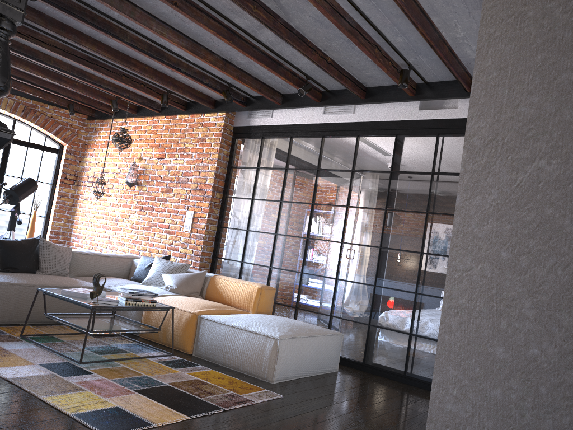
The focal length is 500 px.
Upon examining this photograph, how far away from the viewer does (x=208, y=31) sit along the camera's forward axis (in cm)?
390

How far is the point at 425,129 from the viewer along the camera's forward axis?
4.72m

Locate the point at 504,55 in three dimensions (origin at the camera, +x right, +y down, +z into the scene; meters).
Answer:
(0.28, -0.21, 0.64)

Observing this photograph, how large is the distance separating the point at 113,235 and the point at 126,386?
13.8 feet

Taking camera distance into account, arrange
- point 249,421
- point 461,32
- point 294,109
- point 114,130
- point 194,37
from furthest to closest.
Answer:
1. point 114,130
2. point 294,109
3. point 194,37
4. point 461,32
5. point 249,421

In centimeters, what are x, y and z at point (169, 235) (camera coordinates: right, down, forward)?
(-148, 22, 630)

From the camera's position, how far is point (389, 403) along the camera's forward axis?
3711 mm

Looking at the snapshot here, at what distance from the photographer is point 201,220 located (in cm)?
601

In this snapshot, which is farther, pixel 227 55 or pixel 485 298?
pixel 227 55

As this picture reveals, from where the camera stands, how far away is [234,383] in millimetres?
3536

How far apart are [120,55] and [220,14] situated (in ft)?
5.43

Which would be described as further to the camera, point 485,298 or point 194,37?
point 194,37

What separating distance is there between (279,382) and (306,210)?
2094mm

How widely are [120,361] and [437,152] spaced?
327 centimetres

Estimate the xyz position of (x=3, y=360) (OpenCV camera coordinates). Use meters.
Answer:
(-1.83, 0.92, 3.21)

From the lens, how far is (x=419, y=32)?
11.1ft

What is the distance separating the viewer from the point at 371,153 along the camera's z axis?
503 cm

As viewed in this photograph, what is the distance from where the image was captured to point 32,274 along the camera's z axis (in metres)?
4.84

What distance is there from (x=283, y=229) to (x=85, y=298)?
7.75ft

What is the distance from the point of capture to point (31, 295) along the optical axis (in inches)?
174

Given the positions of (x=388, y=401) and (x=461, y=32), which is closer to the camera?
(x=461, y=32)

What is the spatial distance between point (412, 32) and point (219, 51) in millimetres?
1817

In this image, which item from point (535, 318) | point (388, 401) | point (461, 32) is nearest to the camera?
point (535, 318)
